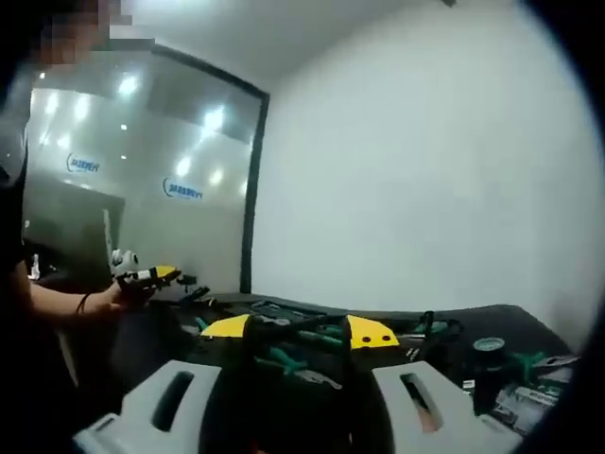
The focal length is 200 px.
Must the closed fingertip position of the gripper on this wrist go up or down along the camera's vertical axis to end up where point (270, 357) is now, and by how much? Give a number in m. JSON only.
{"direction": "down", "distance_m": 0.102}

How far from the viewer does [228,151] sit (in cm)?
118.5

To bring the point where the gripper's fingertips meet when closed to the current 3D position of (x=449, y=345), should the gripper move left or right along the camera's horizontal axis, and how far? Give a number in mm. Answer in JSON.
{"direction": "right", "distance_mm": 175}

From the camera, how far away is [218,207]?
1.107m

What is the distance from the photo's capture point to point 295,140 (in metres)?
1.070

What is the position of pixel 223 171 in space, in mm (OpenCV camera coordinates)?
(-478, -343, 1151)

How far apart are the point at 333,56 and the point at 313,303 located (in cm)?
148.3

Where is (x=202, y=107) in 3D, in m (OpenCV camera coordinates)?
(-0.661, -0.809, 1.062)

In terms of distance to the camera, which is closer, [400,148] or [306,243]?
[400,148]

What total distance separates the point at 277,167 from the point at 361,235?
26.99 inches

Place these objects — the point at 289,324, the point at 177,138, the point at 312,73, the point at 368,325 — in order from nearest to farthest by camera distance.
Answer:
1. the point at 368,325
2. the point at 289,324
3. the point at 177,138
4. the point at 312,73

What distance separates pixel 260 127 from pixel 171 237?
101.5 cm

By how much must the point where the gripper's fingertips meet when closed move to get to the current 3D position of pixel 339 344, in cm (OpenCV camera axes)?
(4.5, 11.2, 11.7)

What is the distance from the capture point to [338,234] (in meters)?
0.762

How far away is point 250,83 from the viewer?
1359 mm

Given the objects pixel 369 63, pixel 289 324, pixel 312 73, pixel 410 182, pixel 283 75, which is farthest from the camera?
pixel 283 75

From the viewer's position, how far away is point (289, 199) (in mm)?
1007

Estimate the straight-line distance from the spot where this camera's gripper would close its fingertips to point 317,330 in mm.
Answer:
234

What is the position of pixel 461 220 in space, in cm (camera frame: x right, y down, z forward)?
(47.0, -1.7, 44.4)

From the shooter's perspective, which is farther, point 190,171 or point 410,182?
point 190,171

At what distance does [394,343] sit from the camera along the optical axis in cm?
7.1

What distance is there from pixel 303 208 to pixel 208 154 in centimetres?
70.3

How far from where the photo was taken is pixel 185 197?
3.172ft

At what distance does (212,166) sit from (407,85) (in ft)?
3.721

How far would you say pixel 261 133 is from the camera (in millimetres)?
1365

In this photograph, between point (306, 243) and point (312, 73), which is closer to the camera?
point (306, 243)

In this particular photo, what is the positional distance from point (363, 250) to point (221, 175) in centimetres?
93.5
